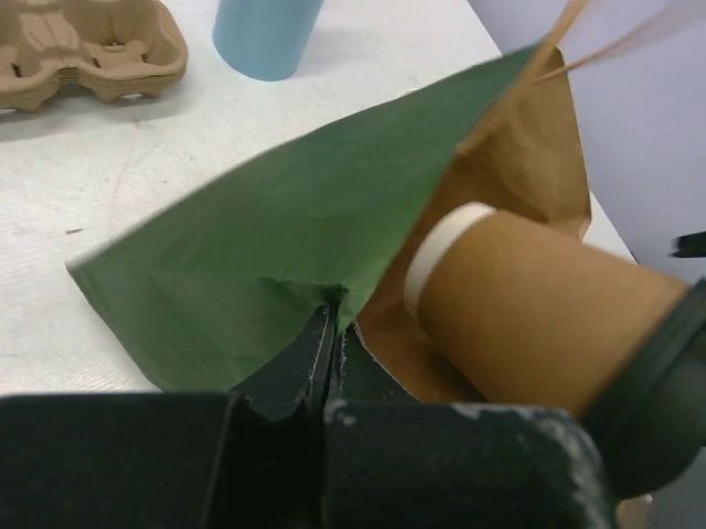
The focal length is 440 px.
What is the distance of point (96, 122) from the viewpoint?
403mm

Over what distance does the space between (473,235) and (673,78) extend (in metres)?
0.66

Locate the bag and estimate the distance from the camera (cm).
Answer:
(254, 265), 16.2 cm

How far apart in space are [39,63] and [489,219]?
38.6 centimetres

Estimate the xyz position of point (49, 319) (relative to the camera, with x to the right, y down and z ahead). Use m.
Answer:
(-0.232, 0.038, 0.330)

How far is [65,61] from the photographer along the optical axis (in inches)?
13.97

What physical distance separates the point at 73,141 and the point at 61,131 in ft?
0.04

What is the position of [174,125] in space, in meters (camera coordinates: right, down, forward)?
(-0.178, -0.146, 0.436)

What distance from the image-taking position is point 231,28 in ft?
1.51

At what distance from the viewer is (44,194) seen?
0.36 meters

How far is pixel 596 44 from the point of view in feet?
2.22

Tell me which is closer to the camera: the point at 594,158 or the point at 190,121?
the point at 190,121

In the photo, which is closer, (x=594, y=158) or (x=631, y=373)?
(x=631, y=373)

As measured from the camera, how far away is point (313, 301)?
0.473ft

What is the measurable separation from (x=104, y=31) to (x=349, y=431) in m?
0.50

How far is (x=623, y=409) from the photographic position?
0.403 feet

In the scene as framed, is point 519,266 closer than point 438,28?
Yes

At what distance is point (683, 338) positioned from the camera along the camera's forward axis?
122mm
